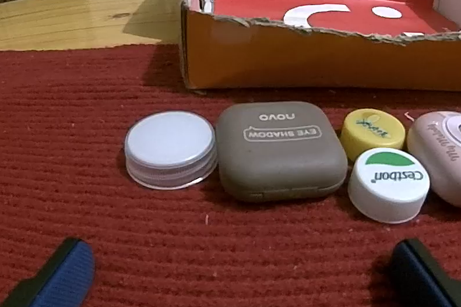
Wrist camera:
which is nearer, the yellow cap or the white Cestbon jar
Tell me briefly.
The white Cestbon jar, it seems.
which is nearer, the open orange cardboard box or the brown eye-shadow case
Tell me briefly.
The brown eye-shadow case.
From where the camera stands, is the white lid or the wooden table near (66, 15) closer? Tell me briefly.
the white lid
